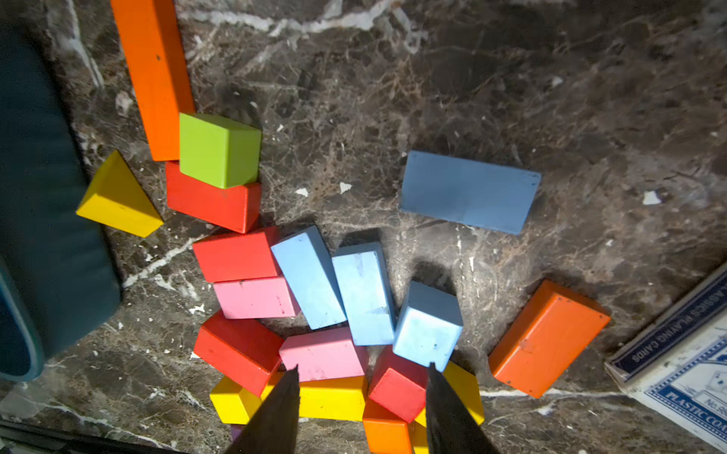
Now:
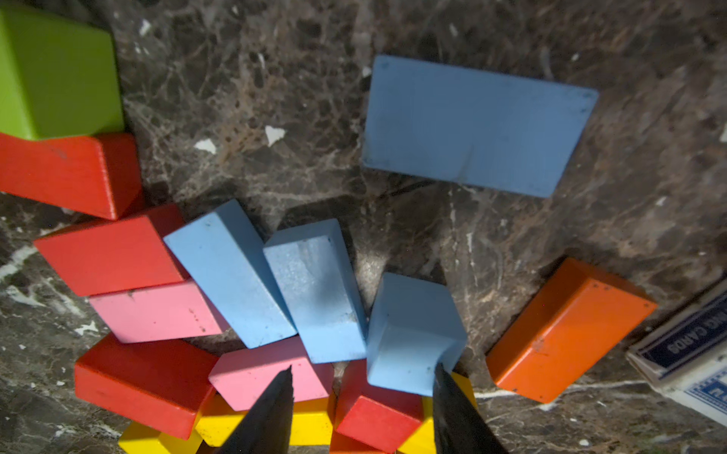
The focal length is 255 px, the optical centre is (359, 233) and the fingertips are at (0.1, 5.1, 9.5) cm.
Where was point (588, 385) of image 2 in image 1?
[578, 393]
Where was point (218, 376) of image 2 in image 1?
[286, 350]
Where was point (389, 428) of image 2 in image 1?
[408, 398]
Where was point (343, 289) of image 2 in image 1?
[382, 291]
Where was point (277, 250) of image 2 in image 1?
[340, 259]
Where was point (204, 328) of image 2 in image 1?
[284, 311]
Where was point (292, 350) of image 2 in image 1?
[342, 334]
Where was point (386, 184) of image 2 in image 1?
[414, 221]
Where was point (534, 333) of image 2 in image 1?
[520, 334]
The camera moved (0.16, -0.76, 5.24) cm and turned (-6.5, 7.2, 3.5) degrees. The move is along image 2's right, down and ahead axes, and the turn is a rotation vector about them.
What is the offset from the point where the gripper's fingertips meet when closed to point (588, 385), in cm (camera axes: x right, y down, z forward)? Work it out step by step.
Match in image 1: (578, 393)
Lens distortion: small
Corrected for the turn = (578, 393) rotated by (6.5, -7.2, -3.5) degrees = (525, 333)
Shift in x = 525 − 588 = -63 px
Pixels from centre = 525 − 359 = 166 px
Depth = (focal length × move right − pixels from centre × move ahead) / shift = (255 × 0.16 − 166 × 5.24) / (-63) = (40.8 − 869.84) / (-63) = -829.04 / (-63) = 13.2 cm
Right of the camera ≈ 11.9 cm
Down from the camera ≈ 7.4 cm
From the fingertips = (right, down, depth) − fingertips = (11.9, 7.4, 13.2) − (0.1, 5.1, 9.5) = (11.8, 2.3, 3.7) cm
If I closed now, would that point be between the fingertips? no
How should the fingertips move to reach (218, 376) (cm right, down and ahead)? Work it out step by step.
Match in image 1: (286, 350)
Lens distortion: small
Corrected for the turn = (286, 350) rotated by (6.5, -7.2, -3.5) degrees = (261, 326)
Shift in y = 326 − 376 = -50 px
Pixels from centre = 326 − 233 = 93 px
Depth = (focal length × move down − pixels from centre × move ahead) / shift = (255 × (-0.76) − 93 × 5.24) / (-50) = (-193.8 − 487.32) / (-50) = -681.12 / (-50) = 13.6 cm
Right of the camera ≈ -7.6 cm
Down from the camera ≈ 7.1 cm
From the fingertips = (right, down, depth) − fingertips = (-7.6, 7.1, 13.6) − (0.1, 5.1, 9.5) = (-7.7, 2.0, 4.1) cm
If I closed now, would that point be between the fingertips? no
